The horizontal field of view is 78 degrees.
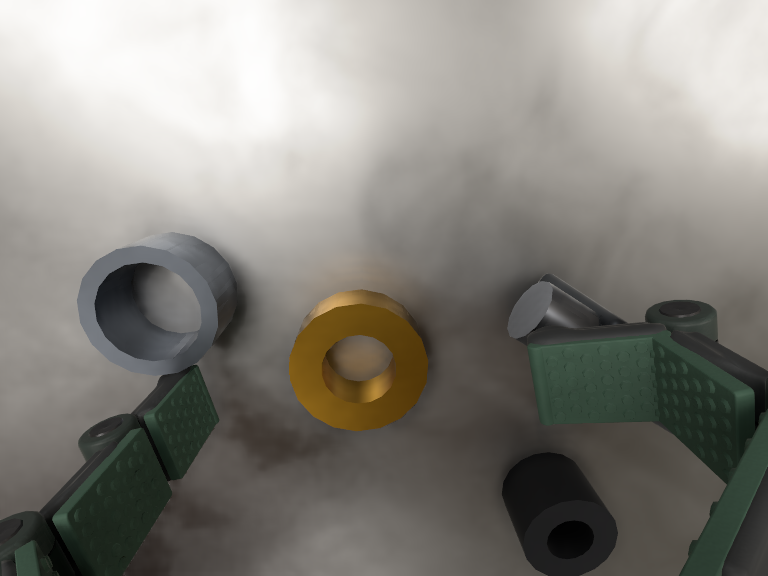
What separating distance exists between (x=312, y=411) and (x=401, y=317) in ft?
0.165

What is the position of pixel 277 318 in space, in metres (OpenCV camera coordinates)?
(-0.042, 0.012, 0.188)

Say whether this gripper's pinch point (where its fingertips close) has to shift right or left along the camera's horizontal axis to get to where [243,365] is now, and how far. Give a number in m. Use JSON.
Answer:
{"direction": "left", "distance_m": 0.054}

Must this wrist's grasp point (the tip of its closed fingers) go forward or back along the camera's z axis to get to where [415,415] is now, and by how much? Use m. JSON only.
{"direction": "forward", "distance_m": 0.035}

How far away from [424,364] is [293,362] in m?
0.048

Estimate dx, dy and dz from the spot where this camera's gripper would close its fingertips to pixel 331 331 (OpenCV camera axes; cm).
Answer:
(-1.6, -1.0, 0.3)

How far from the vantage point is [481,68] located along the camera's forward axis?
6.53 inches

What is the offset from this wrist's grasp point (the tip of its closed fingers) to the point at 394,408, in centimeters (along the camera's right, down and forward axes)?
(0.7, 2.0, 1.3)

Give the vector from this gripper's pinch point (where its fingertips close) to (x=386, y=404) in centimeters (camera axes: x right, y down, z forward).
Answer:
(0.4, 1.9, 1.3)

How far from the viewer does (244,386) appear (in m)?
0.196

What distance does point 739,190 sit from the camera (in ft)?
0.596

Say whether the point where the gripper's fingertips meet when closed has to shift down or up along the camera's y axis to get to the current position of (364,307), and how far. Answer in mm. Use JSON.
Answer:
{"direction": "up", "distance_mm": 19}

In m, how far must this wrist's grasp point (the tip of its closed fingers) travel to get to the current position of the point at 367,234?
0.048

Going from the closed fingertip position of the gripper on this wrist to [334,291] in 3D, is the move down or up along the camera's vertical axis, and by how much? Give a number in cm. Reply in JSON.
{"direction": "up", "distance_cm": 2.4}

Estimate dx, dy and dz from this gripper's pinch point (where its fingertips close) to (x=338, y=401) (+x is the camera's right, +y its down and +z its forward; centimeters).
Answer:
(-1.4, 1.7, 1.1)

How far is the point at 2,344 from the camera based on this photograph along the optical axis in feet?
0.612

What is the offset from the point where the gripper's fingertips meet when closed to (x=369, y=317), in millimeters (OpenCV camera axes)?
(-2, -15, 2)

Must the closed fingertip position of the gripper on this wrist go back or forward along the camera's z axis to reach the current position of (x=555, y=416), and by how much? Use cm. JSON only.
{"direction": "back", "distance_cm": 4.0}

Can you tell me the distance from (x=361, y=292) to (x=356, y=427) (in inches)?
2.05

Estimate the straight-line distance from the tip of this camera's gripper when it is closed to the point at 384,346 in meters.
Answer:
0.026
